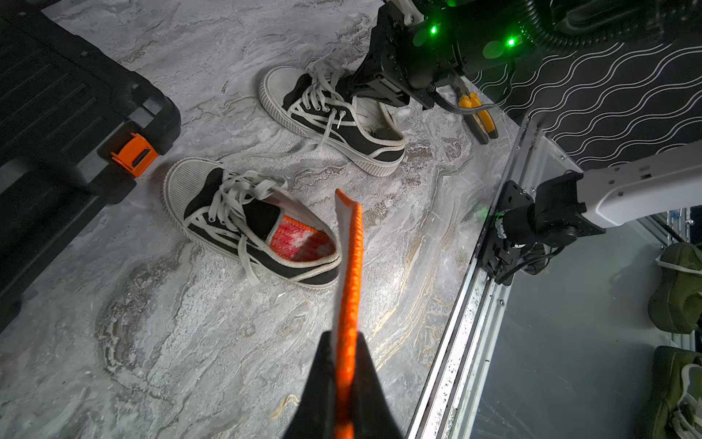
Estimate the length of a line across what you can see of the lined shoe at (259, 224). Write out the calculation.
Real size ≈ 23.4 cm
Edge pixels: (175, 163), (335, 280)
Size in the image = √((335 - 175)² + (280 - 163)²) = 198 px
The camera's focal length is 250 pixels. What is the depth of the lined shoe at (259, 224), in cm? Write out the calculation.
Distance = focal length · real size / size in the image = 250 · 23.4 / 198 = 29.5 cm
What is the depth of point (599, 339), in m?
0.47
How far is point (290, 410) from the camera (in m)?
0.30
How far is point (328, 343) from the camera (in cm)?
8.5
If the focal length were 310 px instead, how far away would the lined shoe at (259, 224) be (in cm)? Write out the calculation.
Distance = focal length · real size / size in the image = 310 · 23.4 / 198 = 36.6 cm
